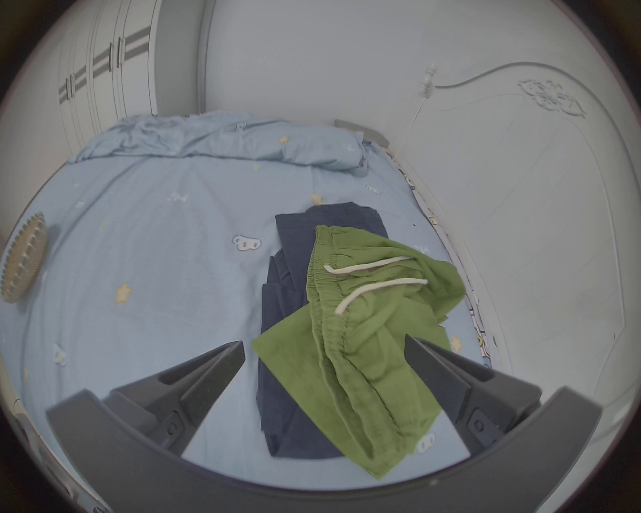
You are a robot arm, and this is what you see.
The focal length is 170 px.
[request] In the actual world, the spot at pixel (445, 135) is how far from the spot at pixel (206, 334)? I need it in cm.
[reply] Looks like 89.7 centimeters.
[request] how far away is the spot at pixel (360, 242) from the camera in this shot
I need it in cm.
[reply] Looks like 29.7 centimeters.
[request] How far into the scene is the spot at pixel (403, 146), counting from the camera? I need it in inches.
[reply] Close to 30.4 inches.
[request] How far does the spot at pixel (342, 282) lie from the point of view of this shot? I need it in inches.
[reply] I'd say 8.6 inches.
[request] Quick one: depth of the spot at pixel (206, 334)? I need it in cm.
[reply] 19.5 centimeters.
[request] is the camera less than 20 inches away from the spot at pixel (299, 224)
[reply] yes
